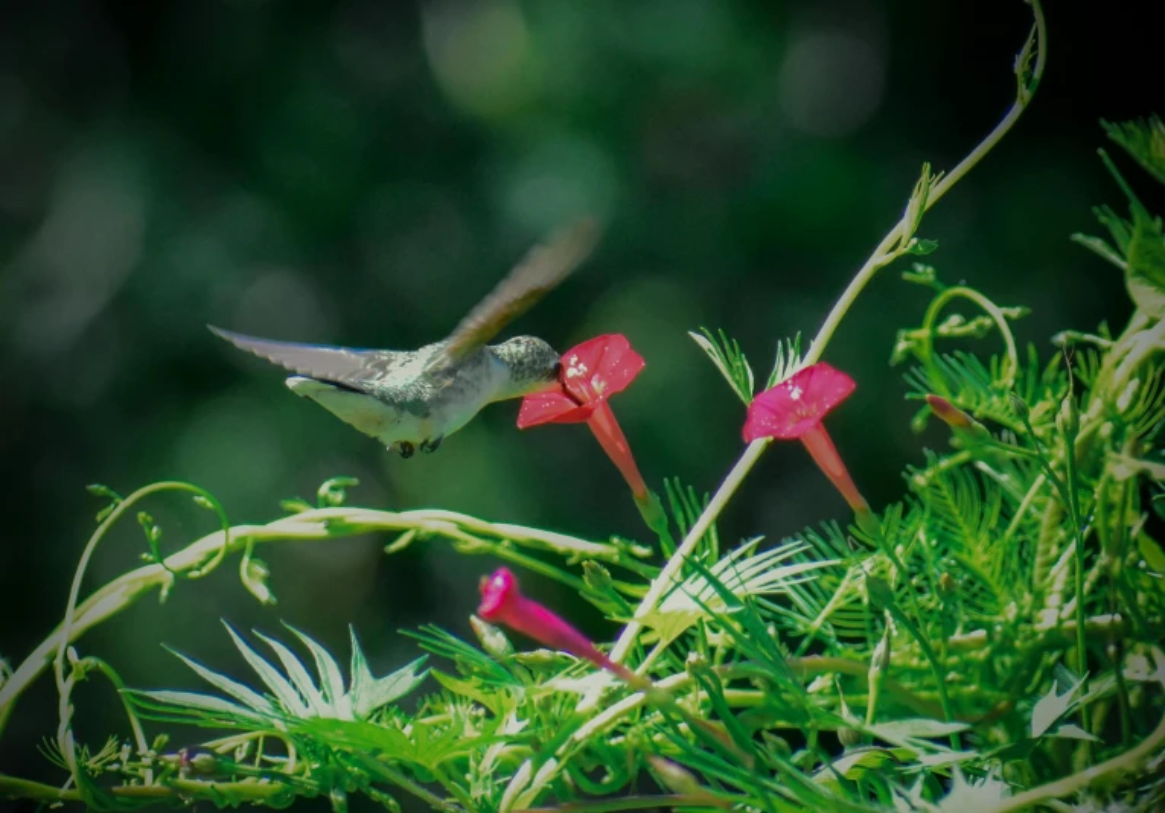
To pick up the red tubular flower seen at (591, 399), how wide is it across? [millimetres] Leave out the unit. 33
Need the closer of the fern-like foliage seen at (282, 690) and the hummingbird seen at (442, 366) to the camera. fern-like foliage
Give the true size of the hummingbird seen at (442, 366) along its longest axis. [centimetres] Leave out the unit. 8.5
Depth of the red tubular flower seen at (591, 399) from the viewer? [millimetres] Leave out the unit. 494
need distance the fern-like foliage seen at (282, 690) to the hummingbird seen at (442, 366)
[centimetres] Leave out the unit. 12.3
